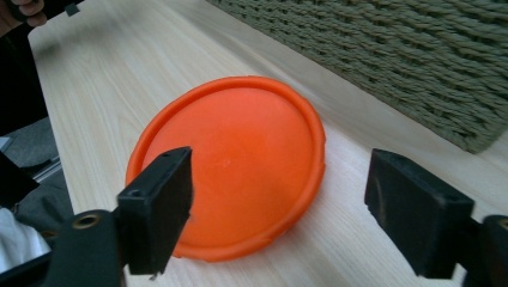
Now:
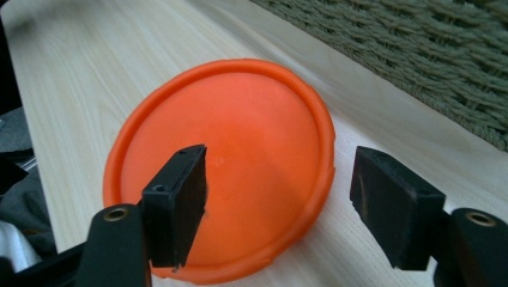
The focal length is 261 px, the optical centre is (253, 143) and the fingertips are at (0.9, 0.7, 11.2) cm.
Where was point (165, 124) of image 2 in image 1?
[179, 132]
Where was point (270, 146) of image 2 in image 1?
[270, 149]
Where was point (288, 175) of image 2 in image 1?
[284, 173]
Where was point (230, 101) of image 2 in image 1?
[236, 111]
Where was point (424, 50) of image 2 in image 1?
[397, 69]
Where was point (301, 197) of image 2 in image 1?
[295, 191]
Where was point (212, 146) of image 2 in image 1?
[219, 150]
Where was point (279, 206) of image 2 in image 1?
[277, 198]
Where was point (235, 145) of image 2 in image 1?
[240, 149]
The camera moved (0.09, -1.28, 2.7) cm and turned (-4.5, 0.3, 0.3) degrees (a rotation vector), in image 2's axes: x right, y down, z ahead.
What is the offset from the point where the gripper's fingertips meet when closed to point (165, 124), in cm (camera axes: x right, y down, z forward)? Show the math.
Same point in image 1: (179, 132)
Lens distortion: small
Corrected for the turn = (179, 132) rotated by (4.5, -0.3, -0.3) degrees = (177, 112)
Parallax in x = 177 - 165 = 12 px
Pixels from centre = 177 - 253 = -76 px
Depth = (focal length × move right - pixels from centre × move ahead) / parallax = (261 × 0.09 - (-76) × 2.7) / 12 = (23.49 - (-205.2)) / 12 = 228.69 / 12 = 19.1 cm
Right of the camera = (x - centre x) × depth / focal length = (165 - 253) × 19.1 / 261 = -6.4 cm
Down from the camera = (y - centre y) × depth / focal length = (124 - 143) × 19.1 / 261 = -1.4 cm
Offset = (right, down, depth) - fingertips = (-6.4, -1.4, 19.1) - (0.9, 0.7, 11.2) = (-7.3, -2.1, 7.9) cm
Is that point where the fingertips would close? no
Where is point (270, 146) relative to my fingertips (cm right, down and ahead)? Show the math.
Same point in image 1: (270, 149)
Lens distortion: small
Corrected for the turn = (270, 149) rotated by (4.5, -0.3, -0.3) degrees = (269, 128)
Parallax in y = 128 - 146 = -18 px
Pixels from centre = 128 - 143 = -15 px
Depth = (focal length × move down - pixels from centre × move ahead) / parallax = (261 × (-1.28) - (-15) × 2.7) / (-18) = (-334.08 - (-40.5)) / (-18) = -293.58 / (-18) = 16.3 cm
Right of the camera = (x - centre x) × depth / focal length = (270 - 253) × 16.3 / 261 = 1.1 cm
Down from the camera = (y - centre y) × depth / focal length = (146 - 143) × 16.3 / 261 = 0.2 cm
Offset = (right, down, depth) - fingertips = (1.1, 0.2, 16.3) - (0.9, 0.7, 11.2) = (0.2, -0.5, 5.1) cm
Is that point where the fingertips would close? no
